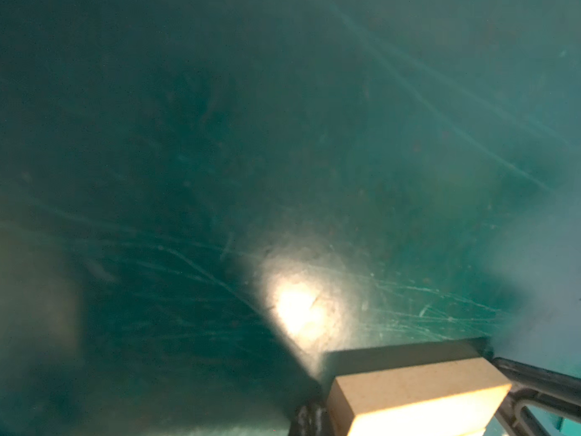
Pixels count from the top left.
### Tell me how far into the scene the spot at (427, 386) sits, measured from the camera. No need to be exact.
About 9 cm.

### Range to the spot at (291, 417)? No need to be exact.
About 9 cm.

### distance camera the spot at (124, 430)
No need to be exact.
About 7 cm.

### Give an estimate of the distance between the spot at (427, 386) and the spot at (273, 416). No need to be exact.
About 5 cm.

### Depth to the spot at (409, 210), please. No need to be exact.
About 7 cm.

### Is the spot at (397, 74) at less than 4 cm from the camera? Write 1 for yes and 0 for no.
0

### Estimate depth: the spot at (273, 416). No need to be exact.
About 8 cm.

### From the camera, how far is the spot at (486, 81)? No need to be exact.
About 7 cm.

